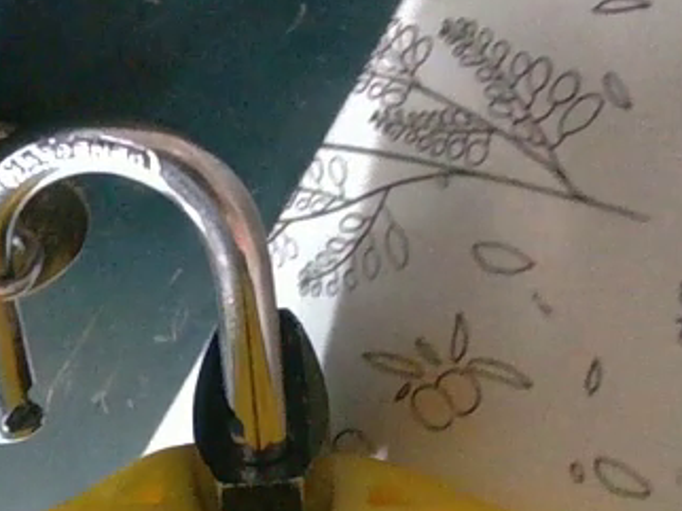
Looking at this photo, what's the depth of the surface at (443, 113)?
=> 3.6 in
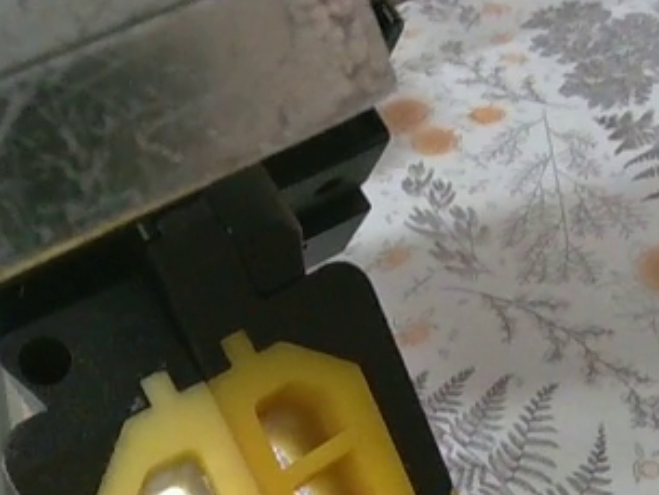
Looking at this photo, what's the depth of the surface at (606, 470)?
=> 13.1 in
